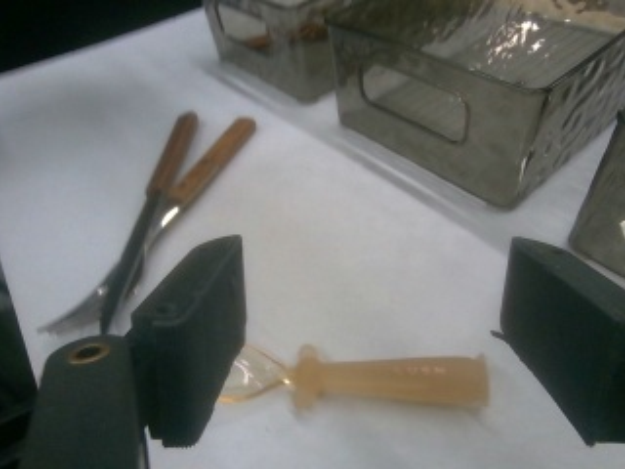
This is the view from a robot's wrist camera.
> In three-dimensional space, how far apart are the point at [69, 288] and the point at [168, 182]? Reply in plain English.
Around 89 mm, point to point.
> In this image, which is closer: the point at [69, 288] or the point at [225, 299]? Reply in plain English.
Pretty sure it's the point at [225, 299].
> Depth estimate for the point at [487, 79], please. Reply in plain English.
It's roughly 199 mm from the lens.
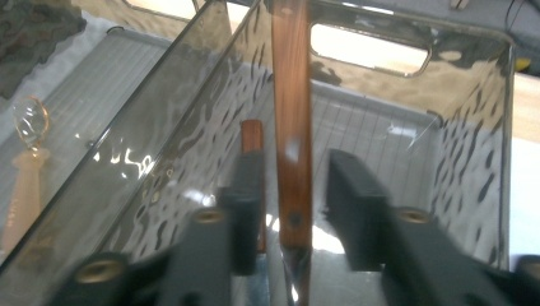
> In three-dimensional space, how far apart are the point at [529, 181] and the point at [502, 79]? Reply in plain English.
Around 107 mm, point to point.
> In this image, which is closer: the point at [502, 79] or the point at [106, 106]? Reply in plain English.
Pretty sure it's the point at [502, 79].
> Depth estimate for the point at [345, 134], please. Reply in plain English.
It's roughly 222 mm from the lens.
